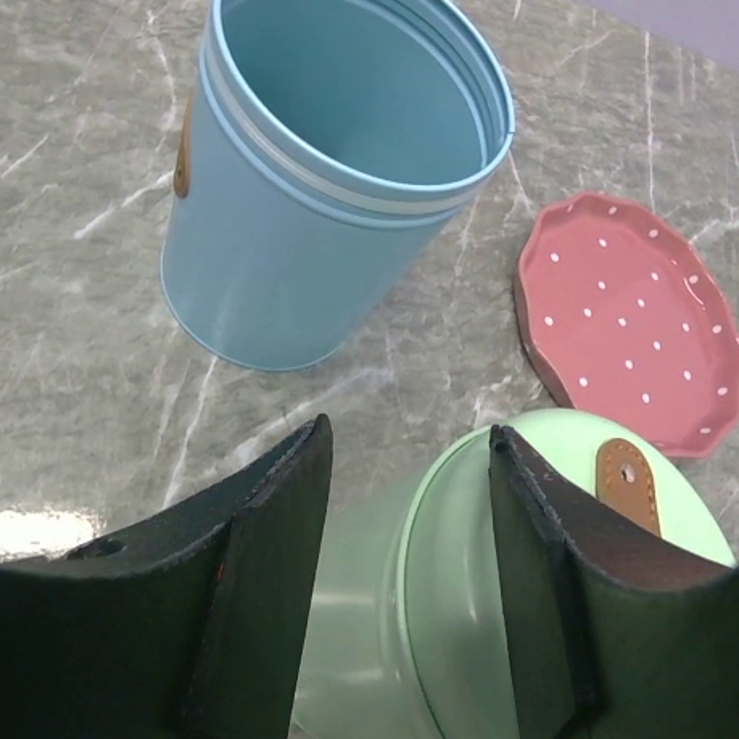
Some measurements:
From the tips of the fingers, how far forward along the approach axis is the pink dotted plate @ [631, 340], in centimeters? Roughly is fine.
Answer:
21 centimeters
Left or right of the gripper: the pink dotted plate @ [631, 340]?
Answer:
right
